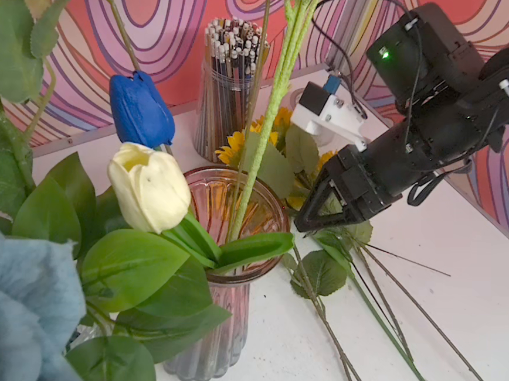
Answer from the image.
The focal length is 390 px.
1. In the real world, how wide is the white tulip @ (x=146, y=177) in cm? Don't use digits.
three centimetres
